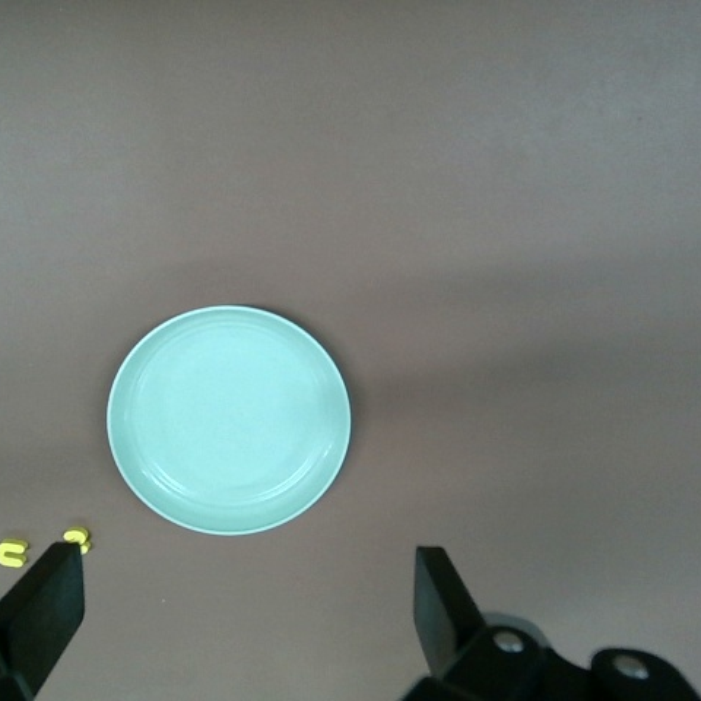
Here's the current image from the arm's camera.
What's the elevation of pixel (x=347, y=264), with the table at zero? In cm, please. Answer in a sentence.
It's 0.0 cm up.
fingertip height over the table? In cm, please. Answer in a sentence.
The drop is 31.7 cm.
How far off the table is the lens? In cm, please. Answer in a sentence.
The camera is at 46.3 cm.
